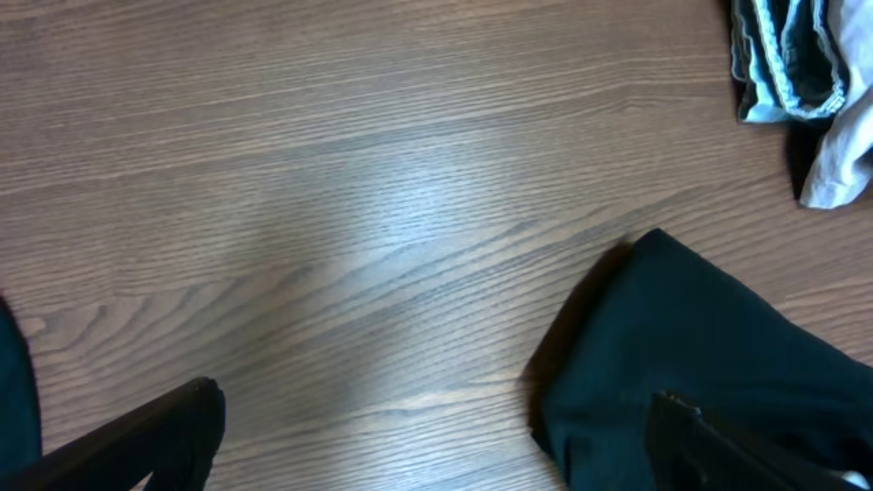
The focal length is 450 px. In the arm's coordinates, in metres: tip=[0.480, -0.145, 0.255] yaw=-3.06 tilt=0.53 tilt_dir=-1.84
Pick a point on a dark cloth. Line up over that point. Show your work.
Dark cloth: at (684, 334)
Going straight down, the gripper lands at: (371, 301)
Offset right in the picture ≈ 0.232 m
Offset up in the picture ≈ -0.022 m
Picture right, in the arm's axes = (cos(yaw), sin(yaw)) = (cos(-3.06), sin(-3.06)) = (-0.997, -0.082)
Picture up, in the arm's axes = (-sin(yaw), cos(yaw)) = (0.082, -0.997)
Move = offset right * picture right + offset up * picture up = 0.232 * (-0.997, -0.082) + (-0.022) * (0.082, -0.997) = (-0.233, 0.003) m
New position = tip + move = (0.480, -0.145) + (-0.233, 0.003) = (0.247, -0.142) m
Length of the move = sqrt((-0.233)^2 + 0.003^2) = 0.233 m
Lined up before the move (within 0.02 m)? 0.233 >= 0.02, so no
